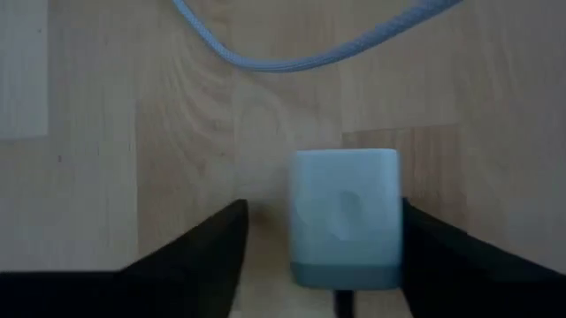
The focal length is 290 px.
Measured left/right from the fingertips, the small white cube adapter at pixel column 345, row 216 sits 0.007 m right.
